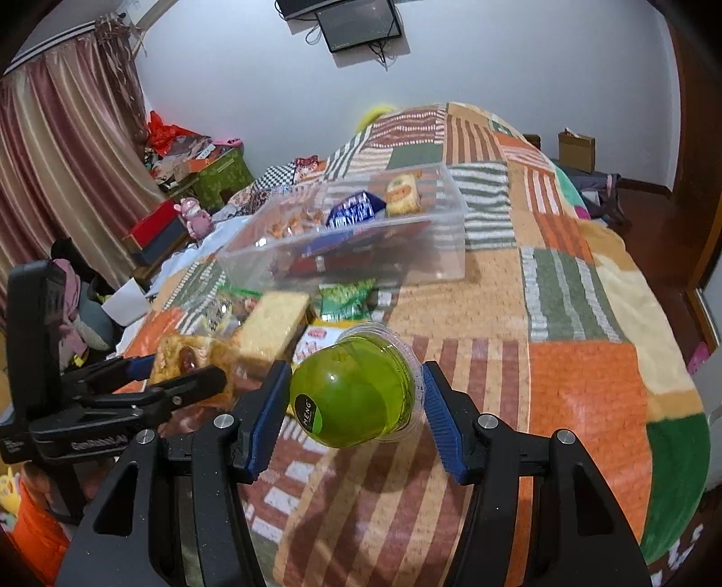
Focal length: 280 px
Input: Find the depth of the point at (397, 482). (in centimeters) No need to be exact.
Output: Looks like 13 cm.
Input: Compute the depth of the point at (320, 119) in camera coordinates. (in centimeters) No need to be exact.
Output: Roughly 144 cm.
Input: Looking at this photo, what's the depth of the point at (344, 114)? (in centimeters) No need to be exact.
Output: It's 139 cm away.
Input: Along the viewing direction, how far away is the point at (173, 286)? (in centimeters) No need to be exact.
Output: Maybe 45 cm.
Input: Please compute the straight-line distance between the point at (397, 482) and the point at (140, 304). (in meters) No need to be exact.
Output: About 0.90 m.
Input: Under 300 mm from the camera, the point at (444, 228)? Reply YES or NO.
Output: YES.
